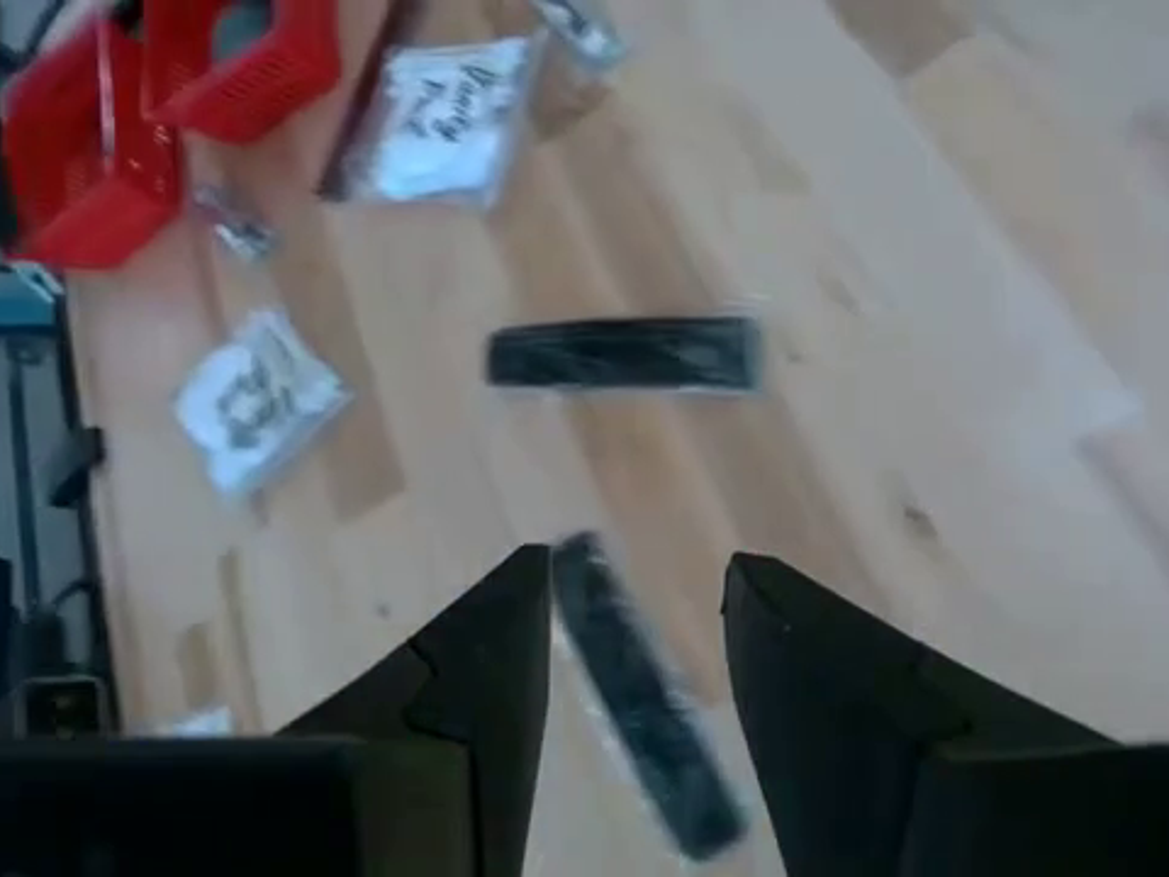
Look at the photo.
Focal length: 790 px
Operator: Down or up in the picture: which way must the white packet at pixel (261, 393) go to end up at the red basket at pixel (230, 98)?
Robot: up
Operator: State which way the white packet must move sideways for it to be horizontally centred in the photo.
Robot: right
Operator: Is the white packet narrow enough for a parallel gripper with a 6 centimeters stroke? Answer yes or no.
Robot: no
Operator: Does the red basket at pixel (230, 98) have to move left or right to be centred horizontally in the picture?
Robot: right
